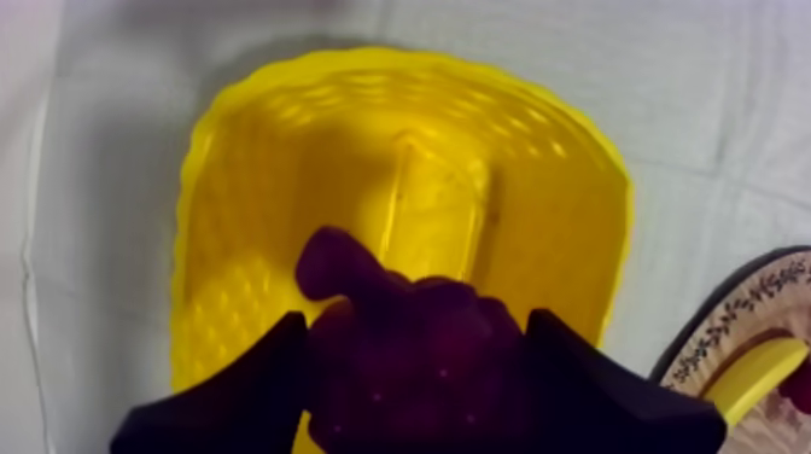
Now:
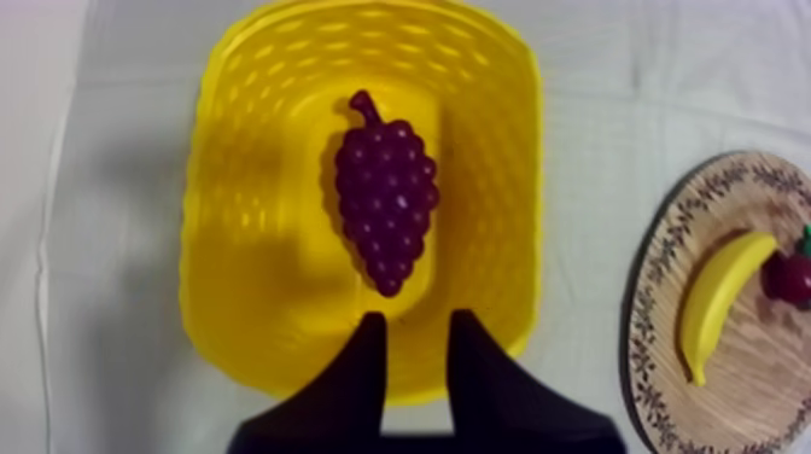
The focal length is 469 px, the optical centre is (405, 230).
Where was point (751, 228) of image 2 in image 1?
[787, 328]
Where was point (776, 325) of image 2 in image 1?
[779, 421]
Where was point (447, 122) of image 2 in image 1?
[498, 183]
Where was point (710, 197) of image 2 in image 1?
[759, 297]
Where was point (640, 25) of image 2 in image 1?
[740, 84]
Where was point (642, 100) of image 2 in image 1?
[721, 179]
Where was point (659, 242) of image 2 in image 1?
[695, 342]
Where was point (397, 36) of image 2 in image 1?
[453, 94]
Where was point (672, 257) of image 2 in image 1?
[703, 357]
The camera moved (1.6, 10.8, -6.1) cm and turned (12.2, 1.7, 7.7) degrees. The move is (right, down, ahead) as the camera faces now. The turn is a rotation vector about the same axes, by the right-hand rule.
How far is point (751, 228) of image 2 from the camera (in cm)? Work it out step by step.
Match in image 1: (787, 328)
Lens distortion: too large to triangulate
Depth ≈ 35.9 cm
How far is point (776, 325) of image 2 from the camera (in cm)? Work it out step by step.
Match in image 1: (779, 421)
Lens distortion: too large to triangulate
Depth ≈ 35.4 cm
